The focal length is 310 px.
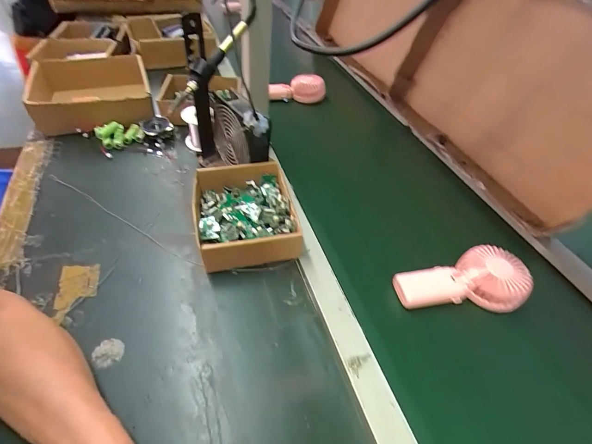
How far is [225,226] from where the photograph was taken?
44.3 centimetres

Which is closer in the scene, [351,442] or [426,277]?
[351,442]

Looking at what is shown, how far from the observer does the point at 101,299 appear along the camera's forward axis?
1.270ft

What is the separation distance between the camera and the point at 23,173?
0.516 metres

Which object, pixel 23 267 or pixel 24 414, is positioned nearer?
pixel 24 414

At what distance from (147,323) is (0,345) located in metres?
0.130

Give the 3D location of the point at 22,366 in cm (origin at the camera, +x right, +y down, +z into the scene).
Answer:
(-23.9, 12.6, 27.2)

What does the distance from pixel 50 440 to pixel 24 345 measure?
0.087 meters

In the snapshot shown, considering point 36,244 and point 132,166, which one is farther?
point 132,166

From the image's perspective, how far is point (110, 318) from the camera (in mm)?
371

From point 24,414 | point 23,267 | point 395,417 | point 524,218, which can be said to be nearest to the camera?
point 24,414

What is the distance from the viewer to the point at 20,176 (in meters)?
0.508

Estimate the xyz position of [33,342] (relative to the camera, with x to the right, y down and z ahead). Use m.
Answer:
(-0.243, 0.112, 0.288)

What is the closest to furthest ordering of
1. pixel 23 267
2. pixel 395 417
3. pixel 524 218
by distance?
1. pixel 395 417
2. pixel 23 267
3. pixel 524 218

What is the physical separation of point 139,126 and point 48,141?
0.525 ft

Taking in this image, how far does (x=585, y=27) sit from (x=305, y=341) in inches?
24.39

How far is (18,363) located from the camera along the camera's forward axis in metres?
0.272

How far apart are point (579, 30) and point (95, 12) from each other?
1303 mm

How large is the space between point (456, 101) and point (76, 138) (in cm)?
79.4

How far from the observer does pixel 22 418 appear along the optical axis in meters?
0.263

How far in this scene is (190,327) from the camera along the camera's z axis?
374 mm

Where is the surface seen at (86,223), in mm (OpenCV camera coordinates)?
(-310, 2, 461)

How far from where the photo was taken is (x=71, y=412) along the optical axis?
258 millimetres
